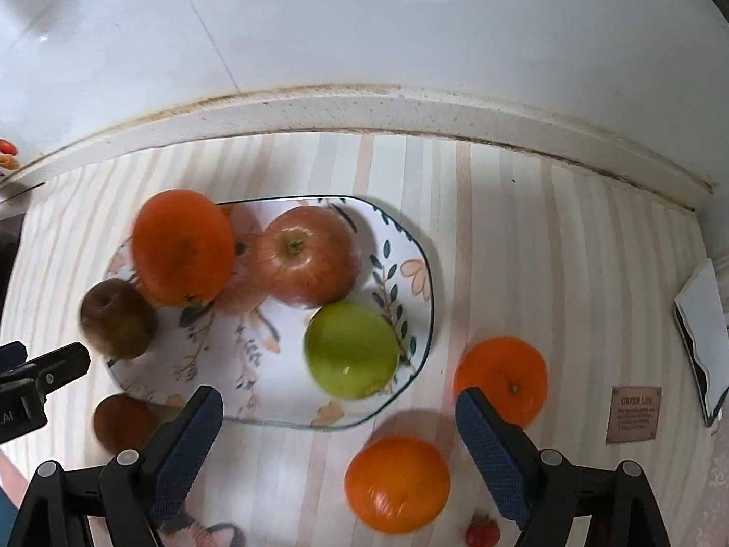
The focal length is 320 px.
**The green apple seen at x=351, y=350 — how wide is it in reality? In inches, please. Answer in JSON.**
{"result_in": 2}

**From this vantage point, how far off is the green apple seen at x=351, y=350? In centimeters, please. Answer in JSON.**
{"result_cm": 17}

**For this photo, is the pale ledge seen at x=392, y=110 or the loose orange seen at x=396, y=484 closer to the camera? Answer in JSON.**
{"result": "loose orange"}

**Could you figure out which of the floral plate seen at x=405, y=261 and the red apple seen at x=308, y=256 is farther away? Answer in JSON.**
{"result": "floral plate"}

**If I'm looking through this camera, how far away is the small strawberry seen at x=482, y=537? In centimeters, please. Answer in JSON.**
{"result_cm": 16}

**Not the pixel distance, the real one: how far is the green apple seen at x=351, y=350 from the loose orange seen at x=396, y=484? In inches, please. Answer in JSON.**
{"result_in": 3}

